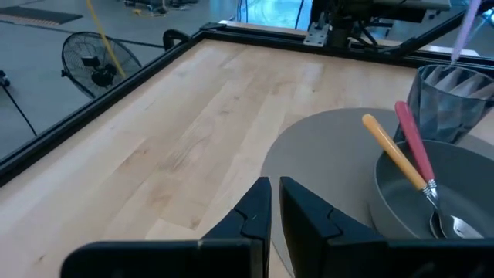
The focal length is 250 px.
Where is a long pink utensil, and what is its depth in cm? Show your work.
Position in the image: (405, 116)
Edges: (399, 101), (436, 196)
Size in the image = sqrt((436 - 399)**2 + (196 - 101)**2) = 102 px
Real size ~ 11.4 cm
Depth = focal length * real size / size in the image = 250 * 11.4 / 102 = 27.9 cm
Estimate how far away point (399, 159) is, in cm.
26.8
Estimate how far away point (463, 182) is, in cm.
28.4
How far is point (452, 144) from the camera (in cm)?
28.3
